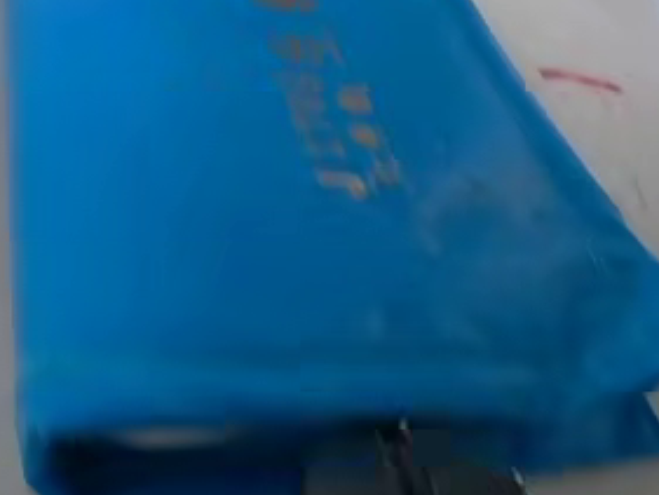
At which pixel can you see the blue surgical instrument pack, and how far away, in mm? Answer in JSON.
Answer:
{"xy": [301, 167], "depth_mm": 121}

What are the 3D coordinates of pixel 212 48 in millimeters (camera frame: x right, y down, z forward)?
(-17, -29, 138)

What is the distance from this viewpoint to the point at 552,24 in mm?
235

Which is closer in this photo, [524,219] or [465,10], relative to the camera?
[524,219]

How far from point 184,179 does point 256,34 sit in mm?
39

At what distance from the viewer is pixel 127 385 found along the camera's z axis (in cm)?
8.9

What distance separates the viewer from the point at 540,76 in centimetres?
21.2

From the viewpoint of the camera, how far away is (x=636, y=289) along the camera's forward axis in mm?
117

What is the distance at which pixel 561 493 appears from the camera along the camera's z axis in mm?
118

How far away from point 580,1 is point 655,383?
167mm

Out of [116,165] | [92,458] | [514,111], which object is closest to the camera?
[92,458]

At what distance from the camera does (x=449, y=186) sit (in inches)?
4.95

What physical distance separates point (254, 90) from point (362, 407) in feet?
0.18

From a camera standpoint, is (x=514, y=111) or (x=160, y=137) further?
(x=514, y=111)

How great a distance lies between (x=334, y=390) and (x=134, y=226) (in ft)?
0.10

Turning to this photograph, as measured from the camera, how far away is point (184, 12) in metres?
0.14

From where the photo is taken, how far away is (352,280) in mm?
107

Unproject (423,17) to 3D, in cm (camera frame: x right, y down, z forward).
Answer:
(1.6, -3.9, 16.3)
